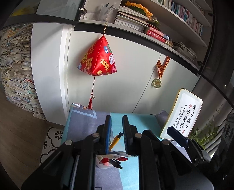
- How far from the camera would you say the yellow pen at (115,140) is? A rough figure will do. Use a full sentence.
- Relative to the camera, the yellow pen at (115,140) sits at a depth of 19 cm.
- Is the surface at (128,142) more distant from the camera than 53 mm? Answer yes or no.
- Yes.
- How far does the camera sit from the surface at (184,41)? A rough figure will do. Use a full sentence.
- Seen from the camera, the surface at (184,41) lies at a depth of 63 cm.
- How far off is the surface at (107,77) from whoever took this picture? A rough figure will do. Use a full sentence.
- The distance from the camera to the surface at (107,77) is 52 cm.
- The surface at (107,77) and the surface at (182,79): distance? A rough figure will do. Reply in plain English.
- Straight-line distance, the surface at (107,77) to the surface at (182,79): 59 cm.
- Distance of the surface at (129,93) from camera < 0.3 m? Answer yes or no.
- No.
